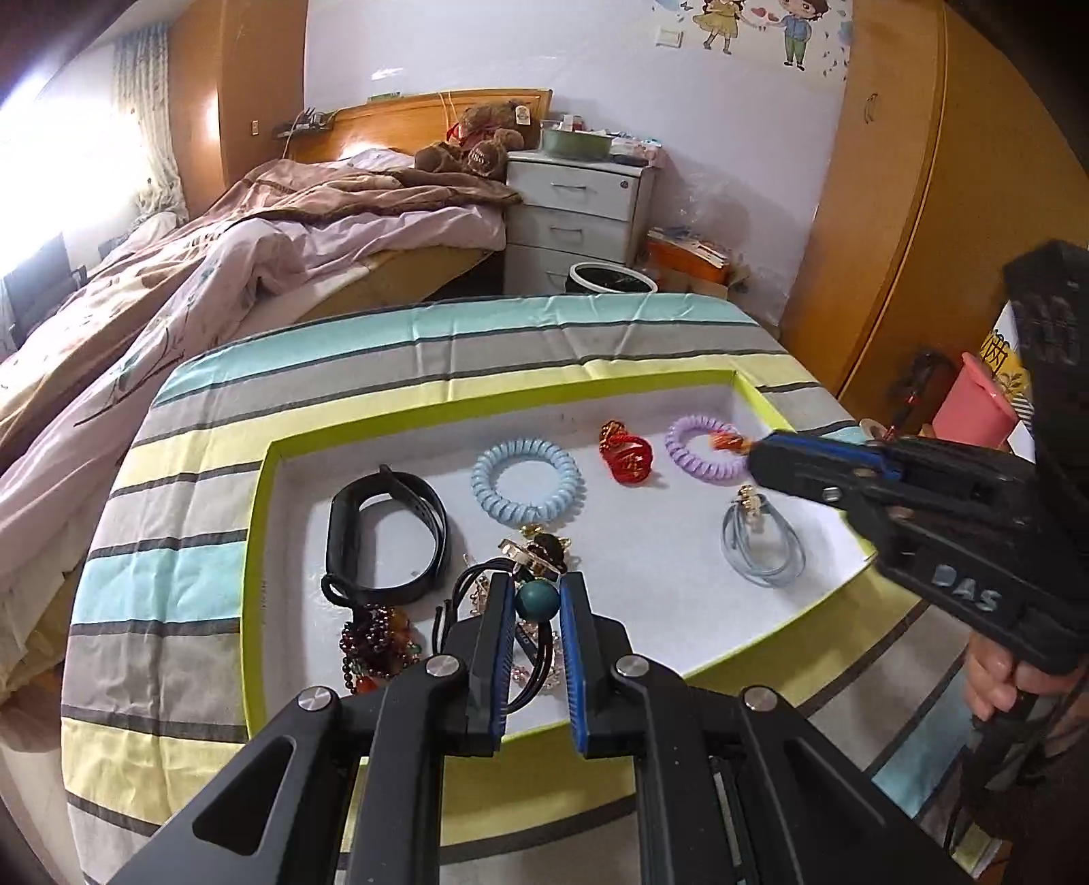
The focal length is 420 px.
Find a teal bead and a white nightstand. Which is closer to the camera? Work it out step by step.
Teal bead: pixel (538, 597), depth ≈ 11.6 cm
White nightstand: pixel (580, 210), depth ≈ 101.7 cm
Compare the depths: 11.6 < 101.7
Answer: teal bead
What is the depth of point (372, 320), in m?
0.311
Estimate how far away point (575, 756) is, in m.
0.127
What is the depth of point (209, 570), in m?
0.156
